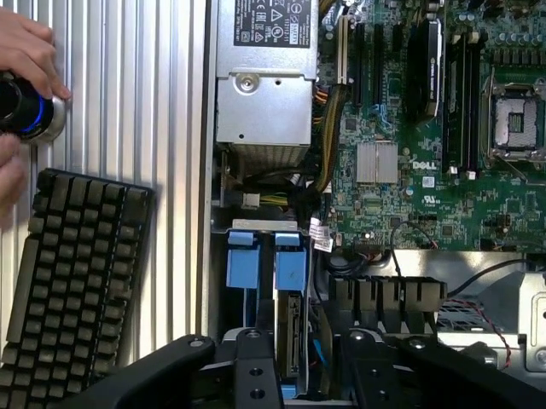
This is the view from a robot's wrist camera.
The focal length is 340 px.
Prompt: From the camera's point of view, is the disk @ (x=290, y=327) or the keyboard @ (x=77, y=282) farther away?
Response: The keyboard.

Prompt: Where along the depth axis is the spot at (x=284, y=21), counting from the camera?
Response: 22.1 cm.

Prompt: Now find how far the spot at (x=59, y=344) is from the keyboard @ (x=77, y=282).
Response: 7.3 cm.

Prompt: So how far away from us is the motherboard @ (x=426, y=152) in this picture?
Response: 37.0 cm.

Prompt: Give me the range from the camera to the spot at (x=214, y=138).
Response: 22.2 cm.

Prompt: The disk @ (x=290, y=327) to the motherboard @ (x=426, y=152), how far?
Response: 25.2 cm.

